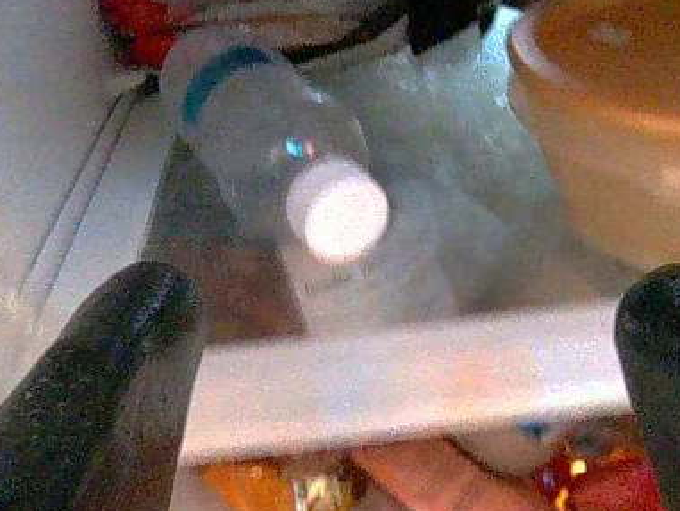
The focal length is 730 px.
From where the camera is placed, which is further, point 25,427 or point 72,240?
point 72,240

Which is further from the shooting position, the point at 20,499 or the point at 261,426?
the point at 261,426

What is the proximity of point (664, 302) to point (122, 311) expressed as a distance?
2.58 inches

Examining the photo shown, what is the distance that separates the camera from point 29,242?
22.0 cm

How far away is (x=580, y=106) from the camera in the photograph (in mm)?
233

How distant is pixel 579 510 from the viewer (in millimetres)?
368

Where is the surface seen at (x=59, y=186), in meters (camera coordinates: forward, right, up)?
(0.258, -0.098, 0.024)

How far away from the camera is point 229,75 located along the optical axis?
0.29m

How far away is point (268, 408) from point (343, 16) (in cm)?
23.7

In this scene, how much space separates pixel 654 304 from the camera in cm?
8.9

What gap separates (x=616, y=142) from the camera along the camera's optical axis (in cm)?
22.5

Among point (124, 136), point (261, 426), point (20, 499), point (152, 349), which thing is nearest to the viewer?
point (20, 499)

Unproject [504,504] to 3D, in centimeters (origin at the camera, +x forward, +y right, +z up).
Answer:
(35.1, 8.1, -12.3)

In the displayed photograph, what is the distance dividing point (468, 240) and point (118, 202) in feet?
0.49

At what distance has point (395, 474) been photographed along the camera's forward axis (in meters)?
0.36

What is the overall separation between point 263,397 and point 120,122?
0.557ft

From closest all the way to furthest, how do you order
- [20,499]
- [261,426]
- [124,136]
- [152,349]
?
[20,499] → [152,349] → [261,426] → [124,136]

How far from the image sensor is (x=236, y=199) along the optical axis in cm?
27.8

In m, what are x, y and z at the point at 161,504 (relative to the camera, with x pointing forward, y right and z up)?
(0.085, -0.021, -0.029)

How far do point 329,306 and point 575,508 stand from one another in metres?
0.20

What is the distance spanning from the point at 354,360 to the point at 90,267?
9.8 cm

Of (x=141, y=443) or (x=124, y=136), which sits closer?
(x=141, y=443)

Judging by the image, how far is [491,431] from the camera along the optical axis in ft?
1.21
